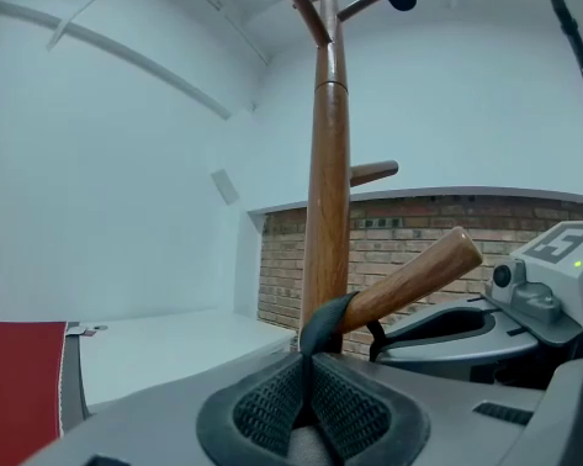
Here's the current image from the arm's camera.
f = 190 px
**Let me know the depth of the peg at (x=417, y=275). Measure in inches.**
3.3 in

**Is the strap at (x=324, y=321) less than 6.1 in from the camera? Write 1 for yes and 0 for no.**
1

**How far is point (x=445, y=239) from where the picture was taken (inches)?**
2.8 in

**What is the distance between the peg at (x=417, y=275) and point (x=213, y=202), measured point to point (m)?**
1.253 m

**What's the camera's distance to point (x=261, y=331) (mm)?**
803 mm

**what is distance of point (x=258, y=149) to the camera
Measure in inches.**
51.9 in

